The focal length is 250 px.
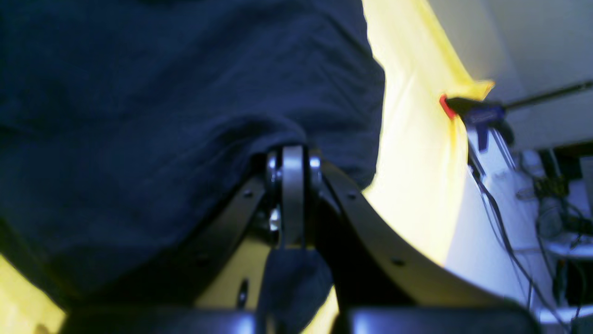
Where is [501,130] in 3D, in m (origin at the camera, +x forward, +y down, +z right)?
(0.562, -0.082, 0.455)

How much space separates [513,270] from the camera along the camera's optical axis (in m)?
0.67

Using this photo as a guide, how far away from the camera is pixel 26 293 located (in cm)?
13.8

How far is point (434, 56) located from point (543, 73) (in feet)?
0.81

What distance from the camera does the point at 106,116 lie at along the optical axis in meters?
0.16

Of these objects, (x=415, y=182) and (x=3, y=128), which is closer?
(x=3, y=128)

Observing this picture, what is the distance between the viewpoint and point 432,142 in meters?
0.48

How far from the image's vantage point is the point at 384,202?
364 millimetres

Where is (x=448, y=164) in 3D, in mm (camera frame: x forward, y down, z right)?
(507, -5, 302)

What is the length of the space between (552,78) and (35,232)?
840mm

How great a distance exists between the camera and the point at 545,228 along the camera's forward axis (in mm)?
955

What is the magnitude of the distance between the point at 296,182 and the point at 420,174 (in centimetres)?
40.3

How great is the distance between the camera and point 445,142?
0.52 meters

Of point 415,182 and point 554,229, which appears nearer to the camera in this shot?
point 415,182

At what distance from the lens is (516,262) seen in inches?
27.43

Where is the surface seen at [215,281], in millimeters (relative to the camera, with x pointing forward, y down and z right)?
(51, 23, -17)

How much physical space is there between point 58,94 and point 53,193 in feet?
0.18

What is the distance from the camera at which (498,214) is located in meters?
0.66

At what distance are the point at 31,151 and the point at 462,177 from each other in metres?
0.63

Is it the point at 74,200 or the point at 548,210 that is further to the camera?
the point at 548,210

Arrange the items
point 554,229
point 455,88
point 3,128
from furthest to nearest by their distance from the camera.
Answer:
point 554,229 → point 455,88 → point 3,128

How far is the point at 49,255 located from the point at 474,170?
713mm

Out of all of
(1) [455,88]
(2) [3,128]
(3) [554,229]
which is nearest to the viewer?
(2) [3,128]
